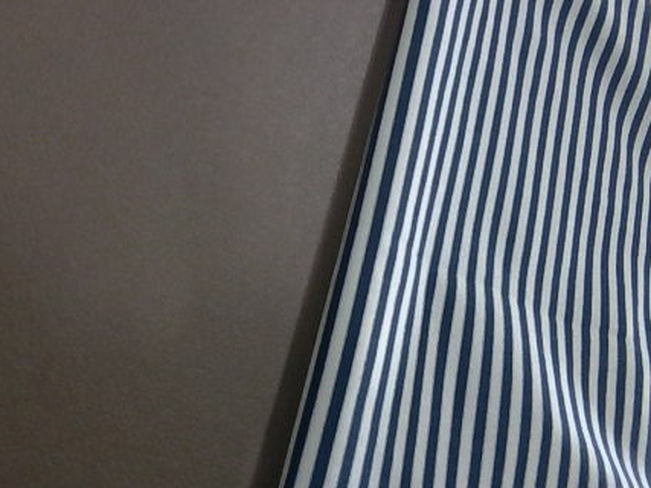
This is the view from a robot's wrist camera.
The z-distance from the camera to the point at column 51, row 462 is six inches.
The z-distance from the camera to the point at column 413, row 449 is seven inches.
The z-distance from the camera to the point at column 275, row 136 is seven inches.
